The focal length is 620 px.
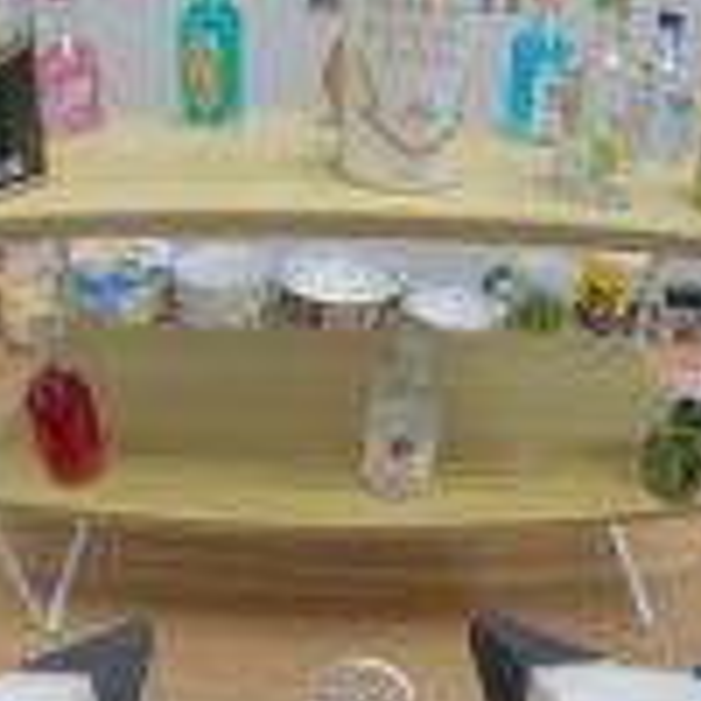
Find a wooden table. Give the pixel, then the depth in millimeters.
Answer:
(227,599), 441 millimeters

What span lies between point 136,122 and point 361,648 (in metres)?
0.393

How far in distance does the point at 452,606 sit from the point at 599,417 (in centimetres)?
18.5

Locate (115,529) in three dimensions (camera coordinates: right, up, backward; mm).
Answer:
(-200, -157, -487)

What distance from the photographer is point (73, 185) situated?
0.240 metres

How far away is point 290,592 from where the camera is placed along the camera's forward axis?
45.3cm

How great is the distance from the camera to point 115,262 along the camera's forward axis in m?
0.683

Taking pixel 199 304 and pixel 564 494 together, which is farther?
pixel 199 304

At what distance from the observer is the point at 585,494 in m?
0.338

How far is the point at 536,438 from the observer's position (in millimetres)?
380

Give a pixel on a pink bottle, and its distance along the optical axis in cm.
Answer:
(66,66), 29.6 cm

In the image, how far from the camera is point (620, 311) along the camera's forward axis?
76.2 centimetres

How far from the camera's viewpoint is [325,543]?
0.498m

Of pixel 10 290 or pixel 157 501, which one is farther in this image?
pixel 10 290

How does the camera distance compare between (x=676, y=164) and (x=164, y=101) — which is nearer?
(x=676, y=164)

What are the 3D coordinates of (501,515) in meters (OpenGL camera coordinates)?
(0.084, -0.091, -0.324)

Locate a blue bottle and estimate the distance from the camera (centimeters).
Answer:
(213, 45), 29.6 centimeters

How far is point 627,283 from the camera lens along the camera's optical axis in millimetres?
736

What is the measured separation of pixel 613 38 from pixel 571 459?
0.248 m

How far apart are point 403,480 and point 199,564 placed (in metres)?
0.235

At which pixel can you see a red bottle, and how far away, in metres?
[66,424], 0.296 metres

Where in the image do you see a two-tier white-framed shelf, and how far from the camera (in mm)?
(354,185), 247 mm

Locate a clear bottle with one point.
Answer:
(403,424)
